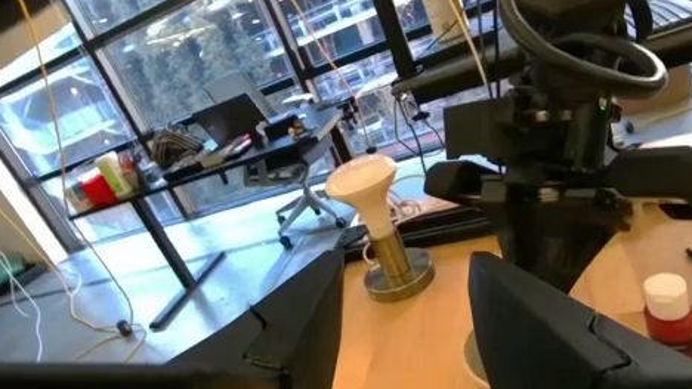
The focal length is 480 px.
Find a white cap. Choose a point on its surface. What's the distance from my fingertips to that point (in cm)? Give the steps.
Where the fingertips would meet: at (405, 272), depth ~ 11.0 cm
White cap: at (667, 289), depth ~ 33.4 cm
Forward = object depth - fingertip depth = 33.4 - 11.0 = 22.4 cm
Right of the fingertips ~ 20.6 cm
Down from the fingertips ~ 5.2 cm
Total distance = sqrt(forward**2 + right**2 + down**2) = sqrt(22.4**2 + 20.6**2 + 5.2**2) = 30.9 cm
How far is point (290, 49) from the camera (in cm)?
348.6
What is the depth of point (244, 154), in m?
2.171
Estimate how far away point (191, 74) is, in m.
3.733
